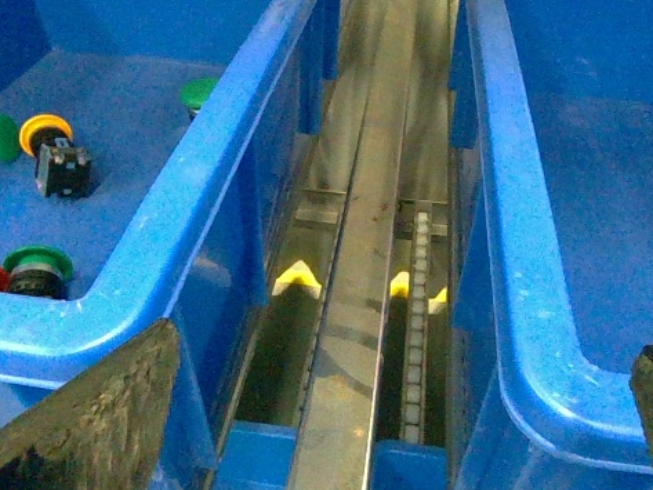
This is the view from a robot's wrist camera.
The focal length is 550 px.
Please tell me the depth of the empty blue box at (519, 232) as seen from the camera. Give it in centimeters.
The depth is 16.9 centimeters.
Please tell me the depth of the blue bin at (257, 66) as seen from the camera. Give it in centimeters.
The depth is 24.4 centimeters.
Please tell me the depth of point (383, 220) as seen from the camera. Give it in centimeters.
The depth is 39.5 centimeters.
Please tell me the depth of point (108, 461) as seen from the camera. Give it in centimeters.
The depth is 7.9 centimeters.
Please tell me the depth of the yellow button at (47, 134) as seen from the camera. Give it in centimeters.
The depth is 44.6 centimeters.
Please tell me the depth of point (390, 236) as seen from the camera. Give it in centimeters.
The depth is 38.0 centimeters.
